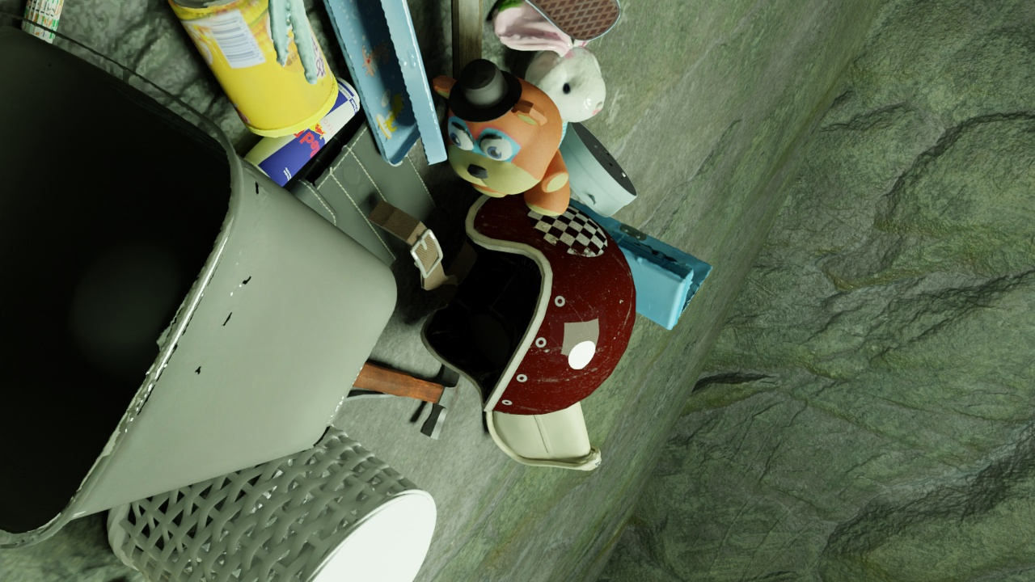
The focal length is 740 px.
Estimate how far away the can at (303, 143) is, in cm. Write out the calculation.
Opposite edges: (350, 84), (263, 172)
Actual size ≈ 9.0 cm
Apparent size = √((350 - 263)² + (172 - 84)²) = 124 px
Depth = focal length · actual size / apparent size = 740 · 9.0 / 124 = 53.7 cm
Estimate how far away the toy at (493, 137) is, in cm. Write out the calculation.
Opposite edges: (491, 61), (491, 197)
Actual size ≈ 11.4 cm
Apparent size = 197 - 61 = 136 px
Depth = focal length · actual size / apparent size = 740 · 11.4 / 136 = 62.0 cm
